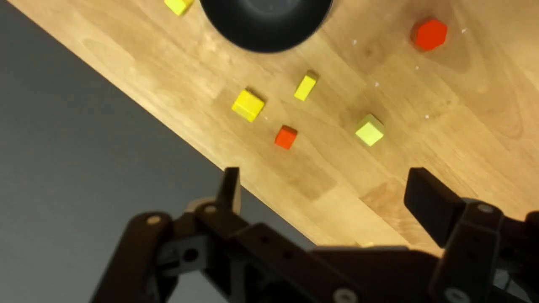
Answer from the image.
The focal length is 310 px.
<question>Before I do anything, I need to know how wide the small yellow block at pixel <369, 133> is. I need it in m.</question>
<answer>Approximately 0.04 m</answer>
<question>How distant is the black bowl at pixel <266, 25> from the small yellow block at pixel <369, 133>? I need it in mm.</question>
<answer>Approximately 221 mm</answer>
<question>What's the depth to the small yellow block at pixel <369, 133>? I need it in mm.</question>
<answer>Approximately 475 mm</answer>
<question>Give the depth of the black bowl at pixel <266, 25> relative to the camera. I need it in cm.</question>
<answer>Approximately 44 cm</answer>
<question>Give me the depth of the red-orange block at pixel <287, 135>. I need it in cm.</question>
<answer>Approximately 52 cm</answer>
